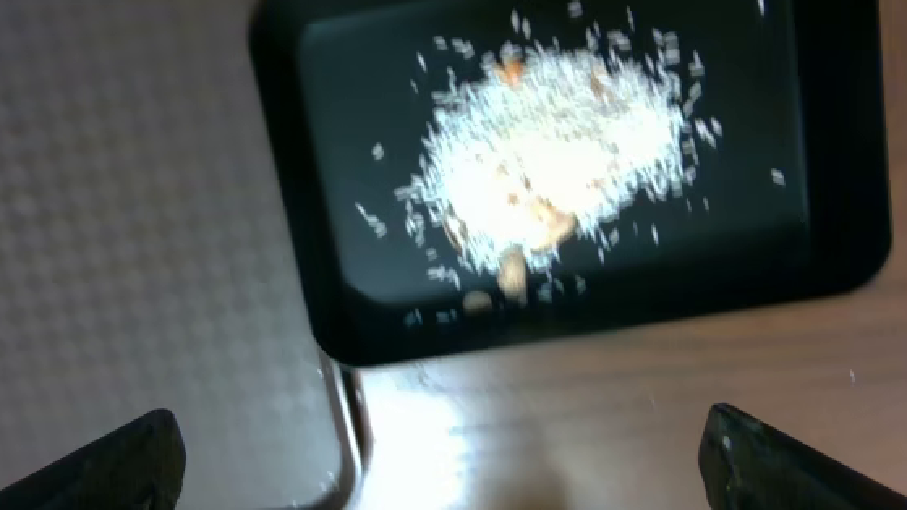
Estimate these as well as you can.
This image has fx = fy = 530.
> With 80 mm more along my pointing direction, would I still be short of the black tray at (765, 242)?
Yes.
> does the gripper need to shift left to line up with the black tray
No.
